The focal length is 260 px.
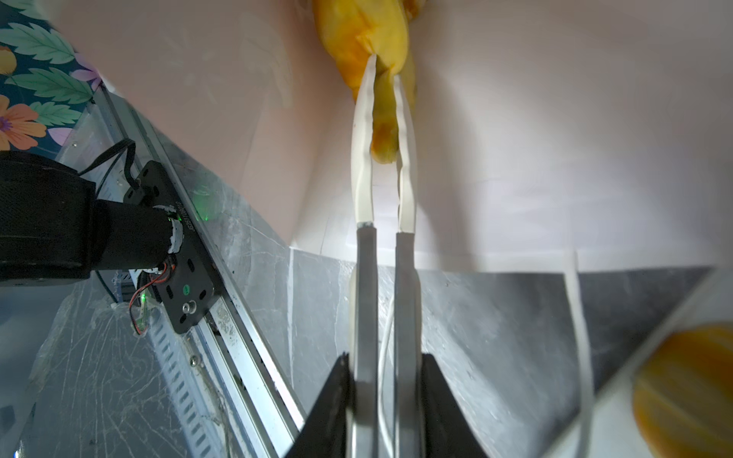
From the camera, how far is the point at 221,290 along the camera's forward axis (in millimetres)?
266

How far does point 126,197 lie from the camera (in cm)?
32.2

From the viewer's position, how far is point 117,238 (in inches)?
9.23

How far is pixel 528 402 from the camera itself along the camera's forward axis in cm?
16.3

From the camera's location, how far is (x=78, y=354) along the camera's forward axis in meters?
0.333

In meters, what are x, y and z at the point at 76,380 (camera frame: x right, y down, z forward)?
(-0.389, 0.188, 0.327)

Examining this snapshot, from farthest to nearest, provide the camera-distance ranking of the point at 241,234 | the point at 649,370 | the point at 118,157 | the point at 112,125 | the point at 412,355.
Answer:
the point at 112,125 → the point at 118,157 → the point at 241,234 → the point at 649,370 → the point at 412,355

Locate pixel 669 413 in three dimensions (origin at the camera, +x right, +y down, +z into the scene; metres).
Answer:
(0.134, 0.085, 0.121)

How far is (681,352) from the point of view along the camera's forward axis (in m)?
0.127

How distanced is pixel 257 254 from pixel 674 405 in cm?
30.0

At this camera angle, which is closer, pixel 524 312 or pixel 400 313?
pixel 400 313

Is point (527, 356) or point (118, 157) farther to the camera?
point (118, 157)

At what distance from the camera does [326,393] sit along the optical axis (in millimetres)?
73

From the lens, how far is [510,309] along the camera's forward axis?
173 mm

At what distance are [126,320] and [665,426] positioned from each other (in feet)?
1.577

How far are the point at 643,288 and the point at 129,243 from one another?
0.402 metres

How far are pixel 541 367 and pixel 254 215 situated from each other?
0.886 ft

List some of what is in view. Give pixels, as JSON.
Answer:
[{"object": "fake bread", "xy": [365, 28]}]
